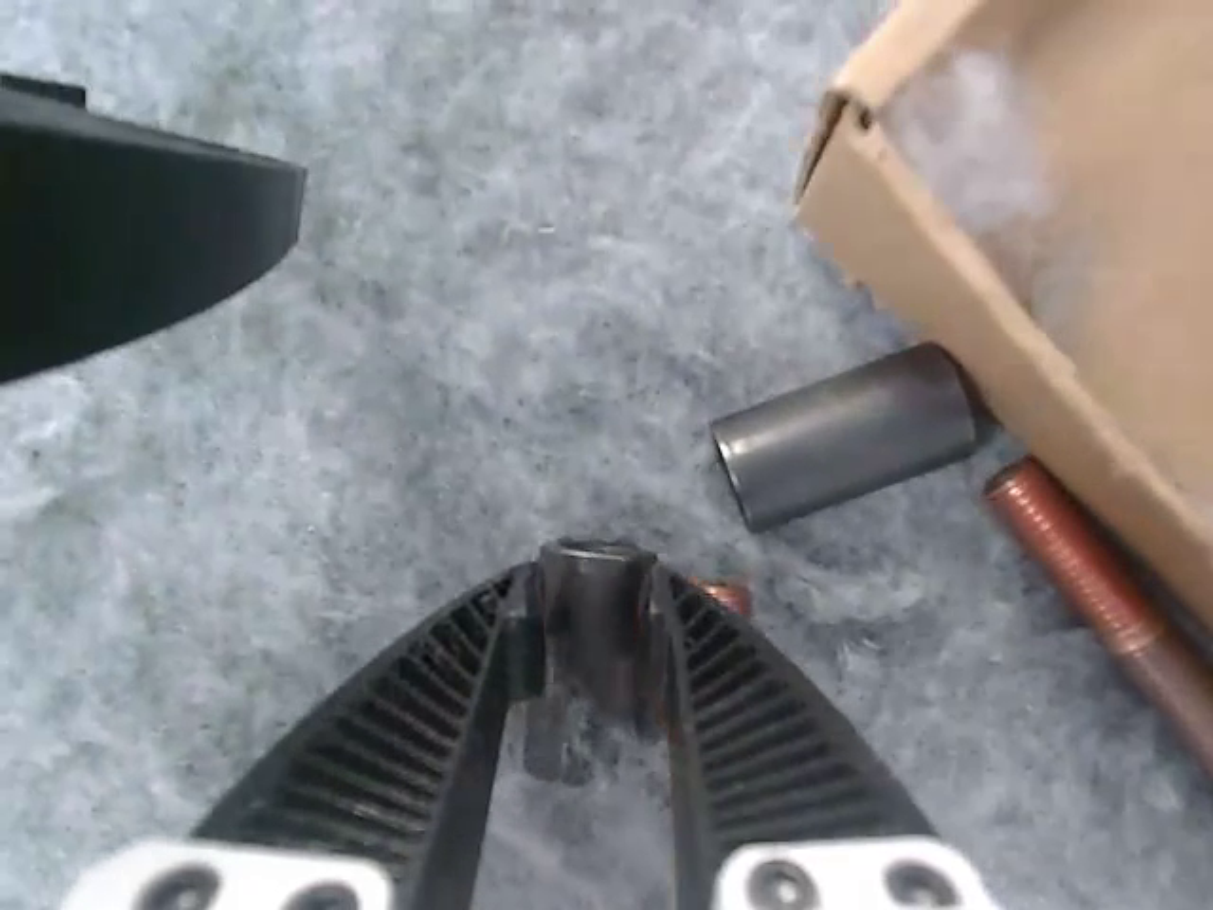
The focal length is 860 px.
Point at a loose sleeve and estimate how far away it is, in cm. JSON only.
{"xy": [851, 436], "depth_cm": 12.5}
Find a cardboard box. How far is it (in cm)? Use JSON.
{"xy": [891, 217], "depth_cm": 10.5}
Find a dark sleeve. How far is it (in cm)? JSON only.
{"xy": [597, 615], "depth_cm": 12.1}
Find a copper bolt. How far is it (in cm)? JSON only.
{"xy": [1109, 611], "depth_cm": 12.5}
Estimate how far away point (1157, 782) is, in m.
0.132
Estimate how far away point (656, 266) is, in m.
0.143
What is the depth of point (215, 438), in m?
0.153
